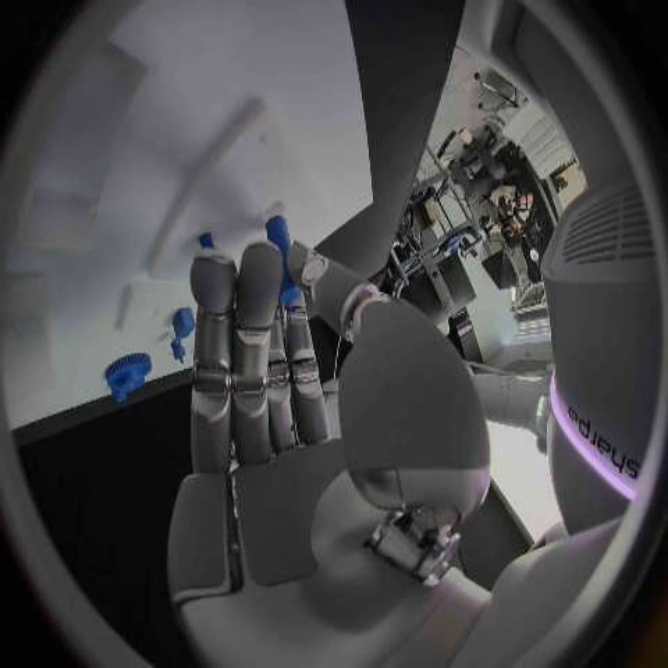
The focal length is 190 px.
Out of point (320, 160) and point (420, 291), closest to the camera is point (320, 160).
Measured from the camera, point (320, 164) is eleven centimetres away.
In terms of distance to the camera, between point (471, 343) and point (297, 189) the larger belongs to point (471, 343).
